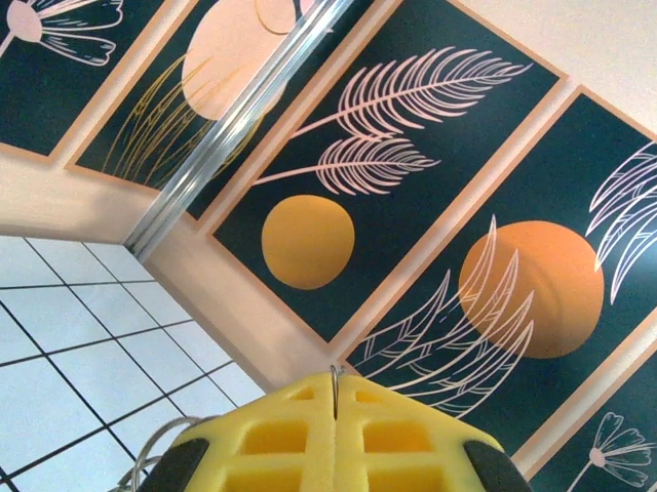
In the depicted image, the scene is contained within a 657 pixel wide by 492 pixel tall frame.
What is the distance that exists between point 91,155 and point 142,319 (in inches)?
9.87

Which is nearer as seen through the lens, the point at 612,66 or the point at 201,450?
the point at 201,450

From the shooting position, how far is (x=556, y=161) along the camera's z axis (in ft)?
2.21

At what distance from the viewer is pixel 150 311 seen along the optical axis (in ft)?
2.05

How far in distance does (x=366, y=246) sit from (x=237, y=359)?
31.8 cm

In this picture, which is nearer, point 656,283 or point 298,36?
point 656,283

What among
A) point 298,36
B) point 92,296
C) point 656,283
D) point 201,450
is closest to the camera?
point 201,450

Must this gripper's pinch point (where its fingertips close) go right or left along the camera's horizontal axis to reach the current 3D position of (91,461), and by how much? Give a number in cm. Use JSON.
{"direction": "left", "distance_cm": 20.8}

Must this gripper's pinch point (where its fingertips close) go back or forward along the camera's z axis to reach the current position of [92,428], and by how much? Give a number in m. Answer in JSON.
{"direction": "forward", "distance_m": 0.288}

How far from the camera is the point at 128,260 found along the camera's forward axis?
0.71 meters

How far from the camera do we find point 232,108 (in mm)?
767

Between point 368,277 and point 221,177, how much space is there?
0.35 m

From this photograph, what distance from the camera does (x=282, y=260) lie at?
76.7 centimetres

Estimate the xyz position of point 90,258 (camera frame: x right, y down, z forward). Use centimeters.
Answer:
(-36.6, 1.6, 62.7)

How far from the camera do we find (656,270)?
0.64 m

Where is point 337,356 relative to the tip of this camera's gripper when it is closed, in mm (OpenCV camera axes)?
(18, 162, 644)

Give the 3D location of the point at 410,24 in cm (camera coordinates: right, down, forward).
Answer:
(15.2, -41.0, 73.5)

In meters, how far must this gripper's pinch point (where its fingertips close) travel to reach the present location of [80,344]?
0.47

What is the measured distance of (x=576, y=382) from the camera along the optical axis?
657 millimetres

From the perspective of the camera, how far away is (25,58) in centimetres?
43.0

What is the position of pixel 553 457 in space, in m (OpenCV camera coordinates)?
(0.372, 0.343, 0.658)

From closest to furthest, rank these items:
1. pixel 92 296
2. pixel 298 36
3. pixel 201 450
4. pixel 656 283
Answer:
pixel 201 450 < pixel 92 296 < pixel 656 283 < pixel 298 36

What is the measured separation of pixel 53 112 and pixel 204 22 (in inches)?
9.49

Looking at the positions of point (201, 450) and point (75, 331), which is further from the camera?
point (75, 331)

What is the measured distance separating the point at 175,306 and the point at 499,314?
21.71 inches

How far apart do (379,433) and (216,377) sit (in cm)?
57.9

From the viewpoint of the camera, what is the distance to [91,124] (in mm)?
551
